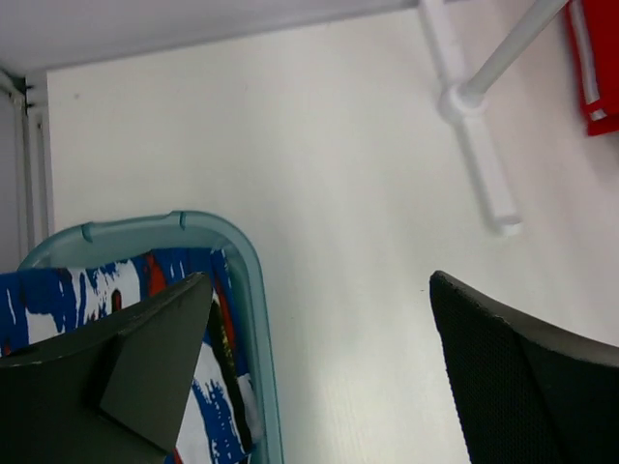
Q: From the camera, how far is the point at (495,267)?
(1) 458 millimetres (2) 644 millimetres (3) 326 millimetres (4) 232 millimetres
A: 1
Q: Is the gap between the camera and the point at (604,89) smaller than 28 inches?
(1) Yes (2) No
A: 1
